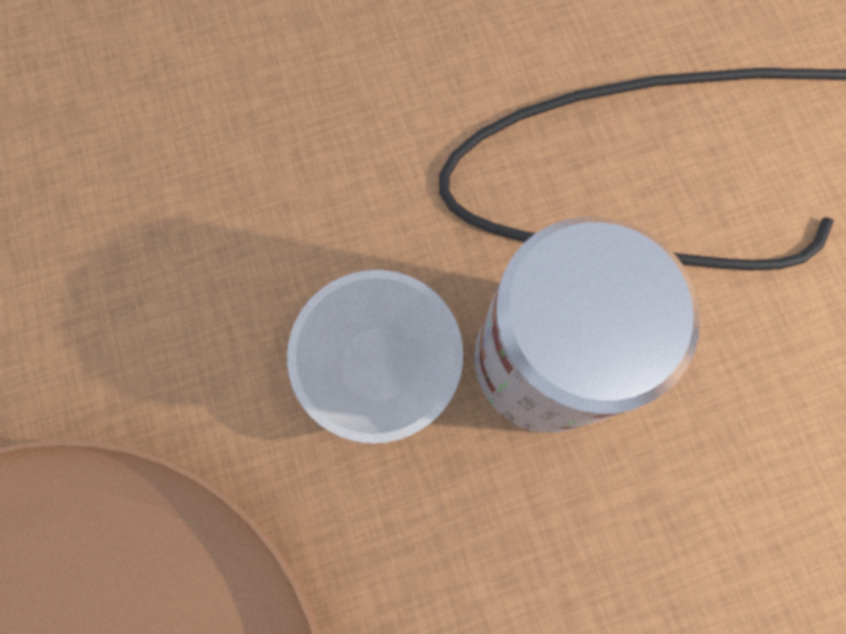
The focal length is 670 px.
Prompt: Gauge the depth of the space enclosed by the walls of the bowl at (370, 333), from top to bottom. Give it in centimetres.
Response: Approx. 2.9 centimetres

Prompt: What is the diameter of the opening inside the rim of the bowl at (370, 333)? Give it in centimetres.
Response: Approx. 7.5 centimetres

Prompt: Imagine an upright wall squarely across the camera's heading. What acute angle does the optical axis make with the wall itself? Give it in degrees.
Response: Approx. 14°

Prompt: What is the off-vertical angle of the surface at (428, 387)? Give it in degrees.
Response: Approx. 34°

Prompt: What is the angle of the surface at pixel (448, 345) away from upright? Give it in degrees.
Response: Approx. 29°

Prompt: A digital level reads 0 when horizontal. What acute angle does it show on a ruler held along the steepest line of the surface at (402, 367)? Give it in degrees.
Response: Approx. 0°

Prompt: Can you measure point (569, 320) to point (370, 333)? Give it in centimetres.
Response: Approx. 13.4 centimetres

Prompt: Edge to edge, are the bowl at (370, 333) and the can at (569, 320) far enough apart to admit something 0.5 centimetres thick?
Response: Yes

